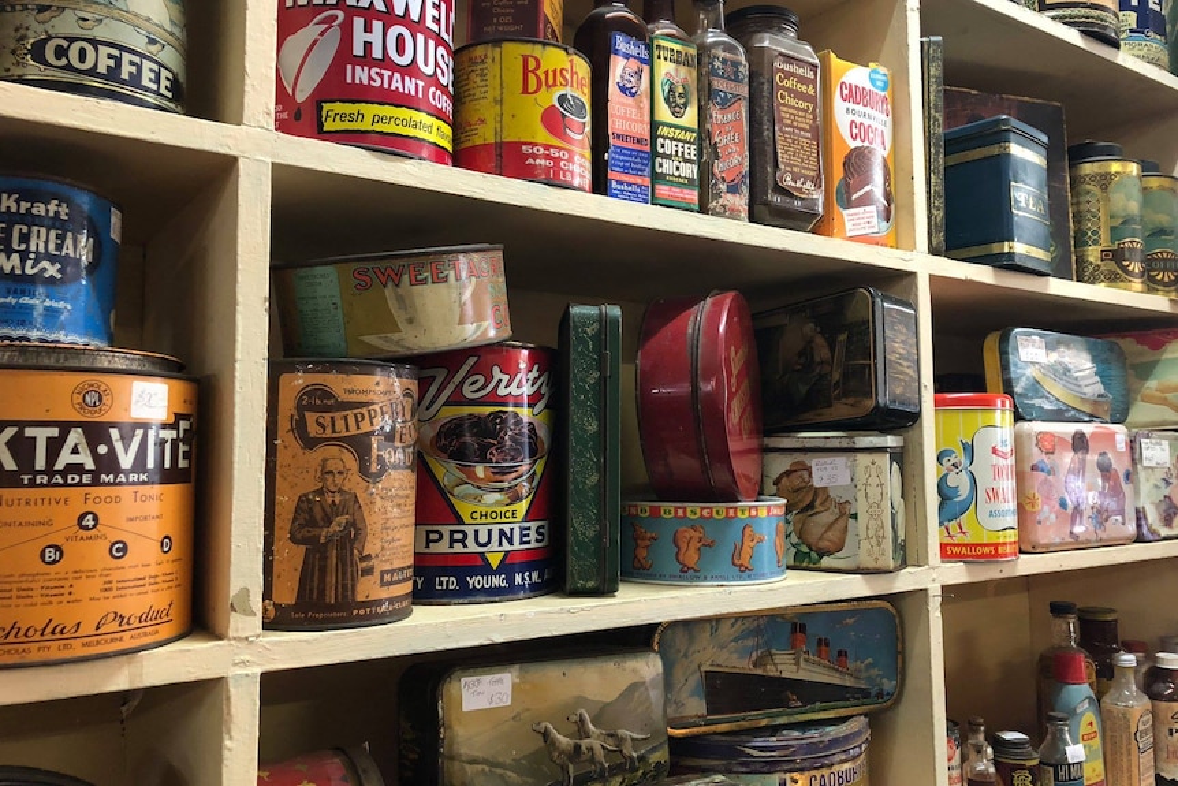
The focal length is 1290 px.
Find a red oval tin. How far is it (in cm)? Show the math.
Location: (700, 398)
Edge pixels: (694, 300), (705, 499)
Apparent size = sqrt((705 - 694)^2 + (499 - 300)^2) = 199 px
Real size ≈ 14.5 cm
Distance from the camera = focal length * real size / apparent size = 1290 * 14.5 / 199 = 94.0 cm
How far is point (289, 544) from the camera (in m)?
0.728
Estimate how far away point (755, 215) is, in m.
0.947
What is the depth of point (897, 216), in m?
1.026
